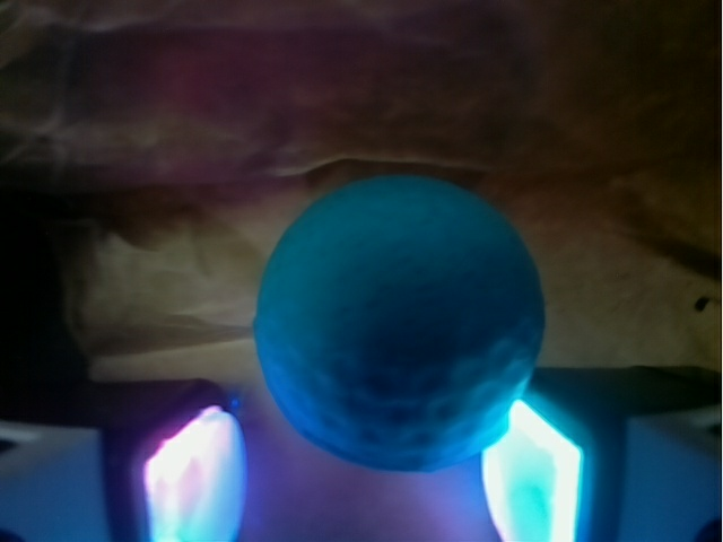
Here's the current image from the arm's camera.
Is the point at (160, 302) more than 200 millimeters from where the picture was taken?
No
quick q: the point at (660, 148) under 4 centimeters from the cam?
No
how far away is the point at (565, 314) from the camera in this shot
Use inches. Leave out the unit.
2.8
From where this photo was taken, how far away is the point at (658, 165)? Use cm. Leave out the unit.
6.0
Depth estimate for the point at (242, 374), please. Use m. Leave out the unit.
0.068
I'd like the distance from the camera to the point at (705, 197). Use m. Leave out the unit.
0.061
